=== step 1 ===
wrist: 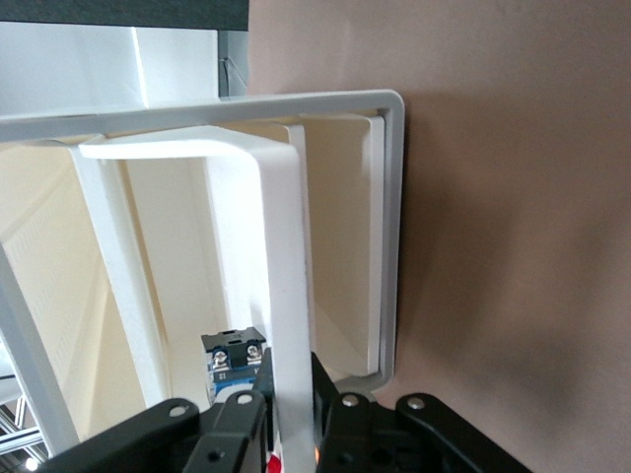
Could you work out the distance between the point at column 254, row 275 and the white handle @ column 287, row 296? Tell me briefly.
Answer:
I get 101 mm.
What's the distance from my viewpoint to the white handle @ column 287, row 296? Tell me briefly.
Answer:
Around 120 mm.
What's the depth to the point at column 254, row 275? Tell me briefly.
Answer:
217 mm, roughly.
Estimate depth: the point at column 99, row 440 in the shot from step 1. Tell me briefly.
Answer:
Roughly 98 mm from the viewpoint.
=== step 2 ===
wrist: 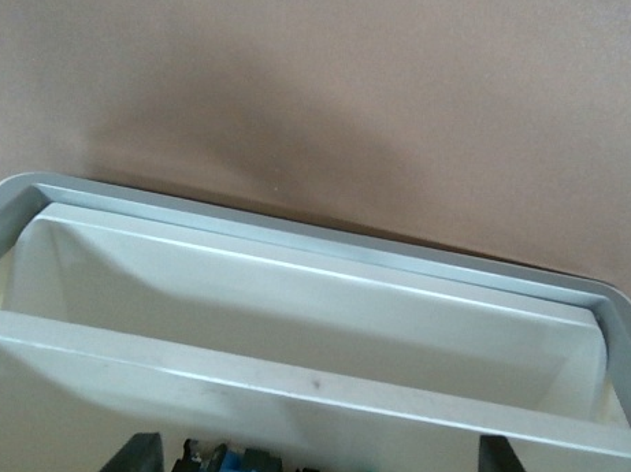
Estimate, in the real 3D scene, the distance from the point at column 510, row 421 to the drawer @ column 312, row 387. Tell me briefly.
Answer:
Just about 69 mm.
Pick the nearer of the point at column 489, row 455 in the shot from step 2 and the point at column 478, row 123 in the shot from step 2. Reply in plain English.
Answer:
The point at column 489, row 455 in the shot from step 2, it seems.
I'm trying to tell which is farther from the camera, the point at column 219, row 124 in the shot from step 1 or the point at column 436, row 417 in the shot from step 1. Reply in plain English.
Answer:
The point at column 219, row 124 in the shot from step 1, I'd say.
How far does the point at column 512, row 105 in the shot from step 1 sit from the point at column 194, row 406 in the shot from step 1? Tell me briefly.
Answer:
Roughly 218 mm in a straight line.
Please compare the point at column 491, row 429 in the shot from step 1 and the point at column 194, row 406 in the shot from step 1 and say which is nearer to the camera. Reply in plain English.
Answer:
The point at column 194, row 406 in the shot from step 1, by the look of it.
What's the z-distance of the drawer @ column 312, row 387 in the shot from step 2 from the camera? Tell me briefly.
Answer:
That's 181 mm.
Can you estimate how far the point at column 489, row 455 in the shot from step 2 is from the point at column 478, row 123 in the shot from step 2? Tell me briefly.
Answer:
It's about 131 mm.
